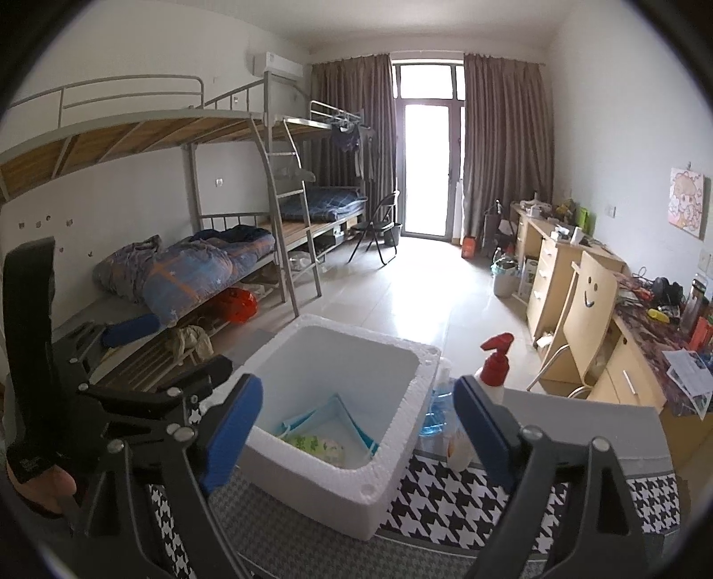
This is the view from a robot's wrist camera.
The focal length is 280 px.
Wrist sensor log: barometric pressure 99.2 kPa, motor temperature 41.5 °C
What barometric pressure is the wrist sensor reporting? 99.2 kPa
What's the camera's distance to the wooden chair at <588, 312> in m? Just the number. 0.80
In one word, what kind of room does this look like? Dormitory
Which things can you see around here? There are bunk beds, a foam box, a spray bottle with a red top, desks, chairs, curtains and an air conditioner.
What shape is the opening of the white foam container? Roughly rectangular
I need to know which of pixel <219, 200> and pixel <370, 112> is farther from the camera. pixel <370, 112>
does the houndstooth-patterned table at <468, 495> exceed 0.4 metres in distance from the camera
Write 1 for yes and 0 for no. 0
